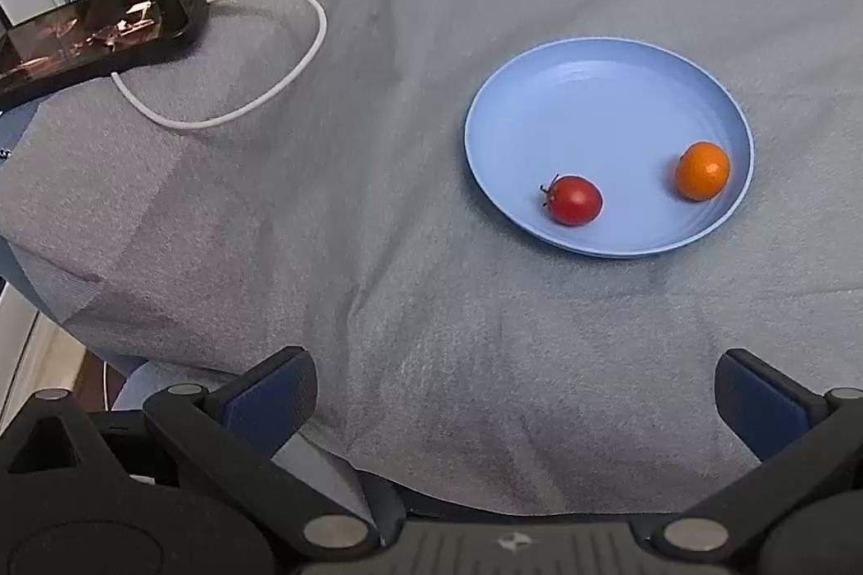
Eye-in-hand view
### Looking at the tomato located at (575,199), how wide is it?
3.7 cm

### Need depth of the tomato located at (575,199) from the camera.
37.8 cm

